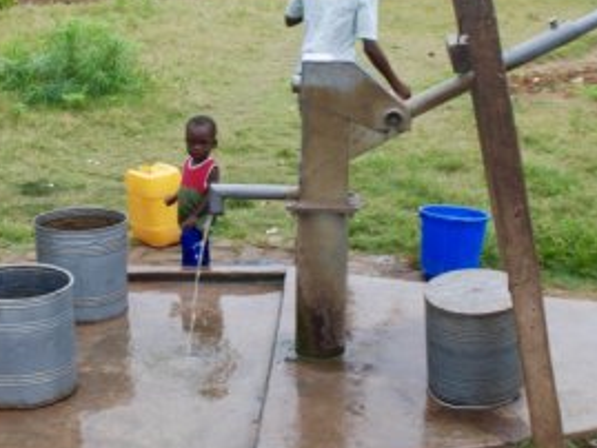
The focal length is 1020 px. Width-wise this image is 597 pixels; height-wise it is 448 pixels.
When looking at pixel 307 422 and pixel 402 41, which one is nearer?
pixel 307 422

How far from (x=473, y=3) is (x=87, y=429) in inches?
68.5

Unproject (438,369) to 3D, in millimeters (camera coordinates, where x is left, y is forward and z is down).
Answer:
(-439, 3315, 456)

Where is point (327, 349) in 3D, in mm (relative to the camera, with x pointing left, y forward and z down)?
(-97, 3609, 432)

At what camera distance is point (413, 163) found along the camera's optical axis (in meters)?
7.20

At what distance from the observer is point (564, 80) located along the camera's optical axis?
11237mm

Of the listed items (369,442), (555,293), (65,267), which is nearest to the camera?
(369,442)

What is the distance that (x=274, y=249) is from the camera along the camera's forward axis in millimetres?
5544

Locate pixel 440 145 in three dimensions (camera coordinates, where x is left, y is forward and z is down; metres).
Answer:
(-1.07, 7.84, -0.60)

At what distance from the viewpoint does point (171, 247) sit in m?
5.55

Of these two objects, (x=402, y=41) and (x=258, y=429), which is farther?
(x=402, y=41)

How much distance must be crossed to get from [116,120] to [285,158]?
181 cm

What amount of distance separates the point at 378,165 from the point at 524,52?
4123 mm

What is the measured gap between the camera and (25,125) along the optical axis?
8305 mm

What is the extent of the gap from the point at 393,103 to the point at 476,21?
1.40ft

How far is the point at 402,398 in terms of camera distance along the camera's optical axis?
3387mm

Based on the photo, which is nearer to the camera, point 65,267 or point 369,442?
point 369,442

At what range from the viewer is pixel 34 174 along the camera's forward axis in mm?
6940

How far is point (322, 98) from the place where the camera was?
3.30 meters

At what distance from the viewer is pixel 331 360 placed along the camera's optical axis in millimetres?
3618

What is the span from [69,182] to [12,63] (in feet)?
11.4

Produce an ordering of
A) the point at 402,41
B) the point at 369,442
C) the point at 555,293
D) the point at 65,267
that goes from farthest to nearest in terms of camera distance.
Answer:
the point at 402,41 → the point at 555,293 → the point at 65,267 → the point at 369,442

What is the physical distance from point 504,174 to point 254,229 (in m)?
2.95
